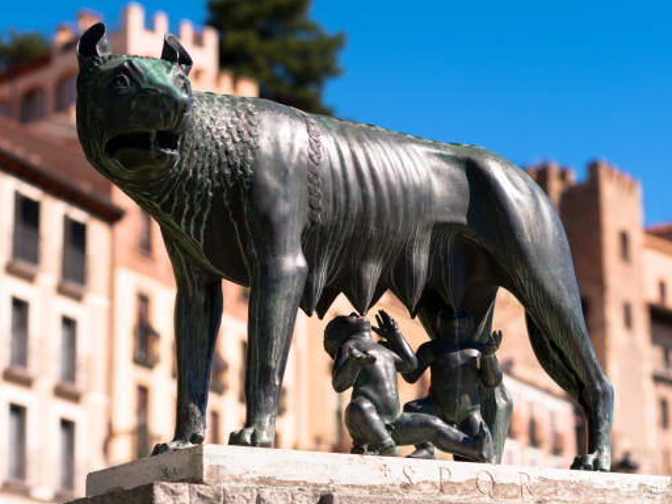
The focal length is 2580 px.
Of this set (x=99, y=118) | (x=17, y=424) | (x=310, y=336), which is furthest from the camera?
(x=310, y=336)

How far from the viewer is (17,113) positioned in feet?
257

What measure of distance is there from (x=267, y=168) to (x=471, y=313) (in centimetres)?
197

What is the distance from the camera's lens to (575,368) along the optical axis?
13149 mm

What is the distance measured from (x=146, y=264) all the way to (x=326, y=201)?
187ft

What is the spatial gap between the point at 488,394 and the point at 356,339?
0.98 meters

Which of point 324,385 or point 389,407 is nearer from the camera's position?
point 389,407

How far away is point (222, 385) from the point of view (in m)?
69.0

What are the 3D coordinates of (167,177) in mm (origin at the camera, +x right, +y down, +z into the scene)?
(-758, -333, 11597)

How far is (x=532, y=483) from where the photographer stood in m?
11.7

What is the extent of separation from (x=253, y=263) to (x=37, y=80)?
66.4 m

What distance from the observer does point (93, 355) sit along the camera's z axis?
63542mm

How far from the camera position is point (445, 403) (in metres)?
12.7

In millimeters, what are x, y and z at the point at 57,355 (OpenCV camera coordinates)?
(-6648, 2456, 61519)

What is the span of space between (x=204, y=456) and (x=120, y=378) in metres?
54.3

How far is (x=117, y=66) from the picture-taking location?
37.3ft

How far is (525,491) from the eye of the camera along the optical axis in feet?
38.2

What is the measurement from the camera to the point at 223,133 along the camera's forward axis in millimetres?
11820

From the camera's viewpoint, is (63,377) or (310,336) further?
(310,336)

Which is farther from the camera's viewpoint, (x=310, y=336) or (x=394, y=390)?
(x=310, y=336)

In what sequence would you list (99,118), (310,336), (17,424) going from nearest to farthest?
(99,118), (17,424), (310,336)

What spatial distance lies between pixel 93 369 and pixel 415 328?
39.8 m

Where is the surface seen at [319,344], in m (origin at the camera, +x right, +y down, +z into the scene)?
(-0.49, 2.77, 77.19)
